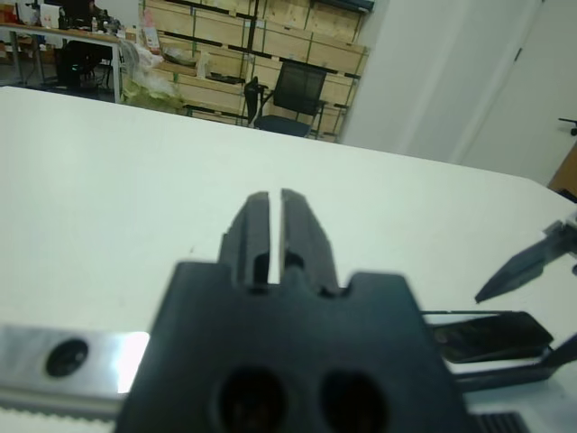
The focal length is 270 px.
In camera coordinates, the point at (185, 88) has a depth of 2.4 m.
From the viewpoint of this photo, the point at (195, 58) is 2.5 m away.
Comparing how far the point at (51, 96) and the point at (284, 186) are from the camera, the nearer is the point at (284, 186).
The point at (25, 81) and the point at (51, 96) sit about 3.3 m from each other.
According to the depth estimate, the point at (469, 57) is 2.3 m from the camera.
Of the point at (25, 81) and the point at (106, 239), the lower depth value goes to the point at (106, 239).
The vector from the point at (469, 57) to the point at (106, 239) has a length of 3.1 m.
